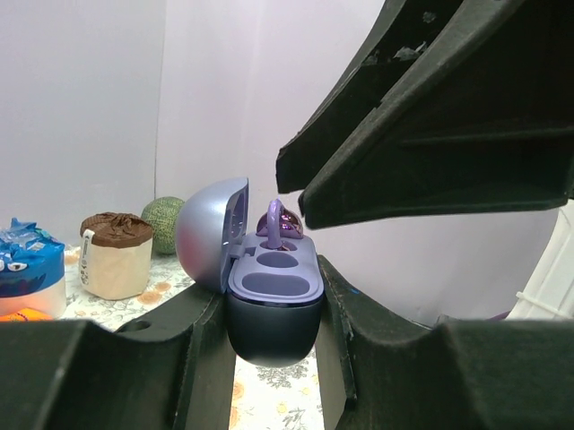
Can you tell me whether the surface at (115, 74) or the surface at (224, 184) is closer to the camera?
(A) the surface at (224, 184) (B) the surface at (115, 74)
(A) the surface at (224, 184)
Can you tell me whether the surface at (540, 70) or the surface at (406, 312) is closer to the camera?
(A) the surface at (406, 312) (B) the surface at (540, 70)
(B) the surface at (540, 70)
Can you tell me whether the surface at (520, 315) or the surface at (218, 194) is closer to the camera?
(A) the surface at (520, 315) (B) the surface at (218, 194)
(B) the surface at (218, 194)
What depth does the camera see the surface at (326, 321) at?
(A) 0.055 meters (B) 0.101 meters (C) 0.337 meters (D) 0.184 meters
(B) 0.101 meters
Distance from the surface at (224, 184) to the surface at (218, 194)?
0.013 meters
